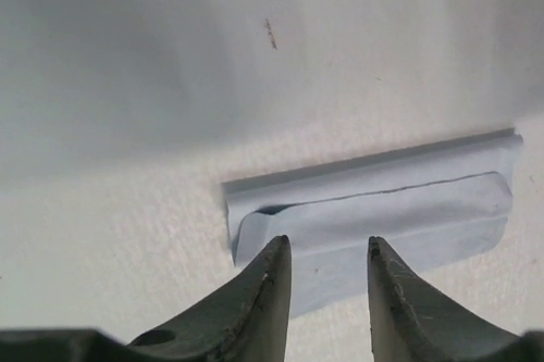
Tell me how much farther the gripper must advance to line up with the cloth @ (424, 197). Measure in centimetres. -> 5.3 centimetres
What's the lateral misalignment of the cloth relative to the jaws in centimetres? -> 4.4 centimetres right
